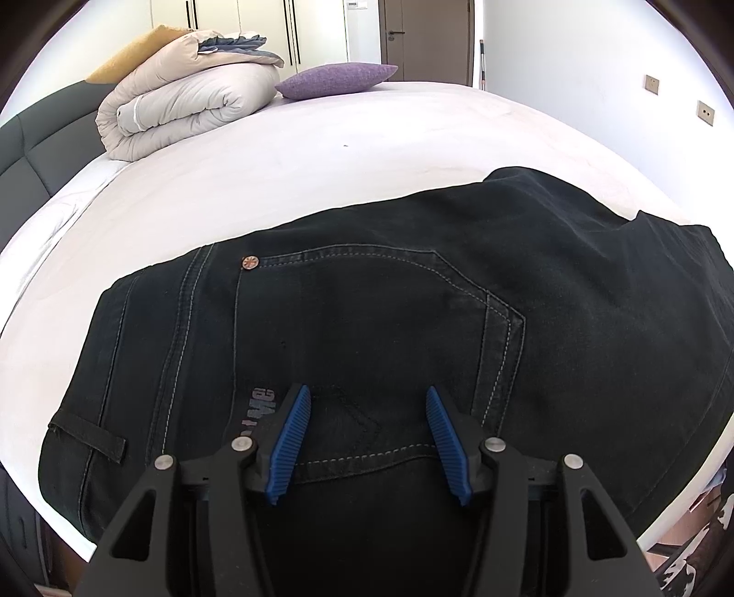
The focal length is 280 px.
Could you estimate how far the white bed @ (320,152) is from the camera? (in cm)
32

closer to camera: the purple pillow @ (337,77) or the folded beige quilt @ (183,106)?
folded beige quilt

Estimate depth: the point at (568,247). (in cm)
15

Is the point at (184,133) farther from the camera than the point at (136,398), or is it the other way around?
point at (184,133)

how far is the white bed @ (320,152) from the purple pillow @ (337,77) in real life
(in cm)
68

